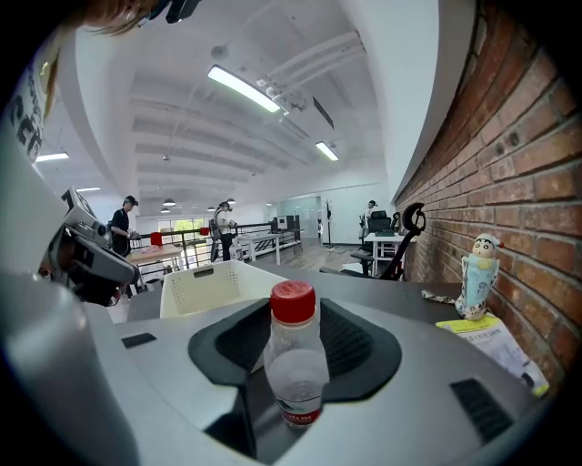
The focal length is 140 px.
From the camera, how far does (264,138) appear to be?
133.36 inches

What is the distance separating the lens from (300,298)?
0.09 meters

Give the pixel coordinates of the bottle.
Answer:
[294,364]

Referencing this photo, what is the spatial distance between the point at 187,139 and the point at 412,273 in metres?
5.33

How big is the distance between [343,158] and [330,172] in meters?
0.69

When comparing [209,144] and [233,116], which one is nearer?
[233,116]

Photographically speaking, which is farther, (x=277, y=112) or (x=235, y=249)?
(x=277, y=112)

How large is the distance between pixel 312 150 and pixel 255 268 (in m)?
5.13

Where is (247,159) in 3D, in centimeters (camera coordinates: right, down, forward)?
(-176.3, -282.1, 482.9)

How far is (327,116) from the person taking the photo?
208.2cm

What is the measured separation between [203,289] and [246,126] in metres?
3.81

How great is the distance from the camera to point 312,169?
5.28m

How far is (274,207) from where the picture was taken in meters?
5.78

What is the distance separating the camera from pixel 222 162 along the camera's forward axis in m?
4.41

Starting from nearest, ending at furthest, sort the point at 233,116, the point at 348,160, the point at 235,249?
the point at 235,249 → the point at 233,116 → the point at 348,160

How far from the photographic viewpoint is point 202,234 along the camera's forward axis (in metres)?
2.91

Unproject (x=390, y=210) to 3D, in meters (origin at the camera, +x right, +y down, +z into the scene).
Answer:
(3.125, -0.695, 3.847)

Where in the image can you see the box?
[214,284]

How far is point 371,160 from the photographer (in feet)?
12.97
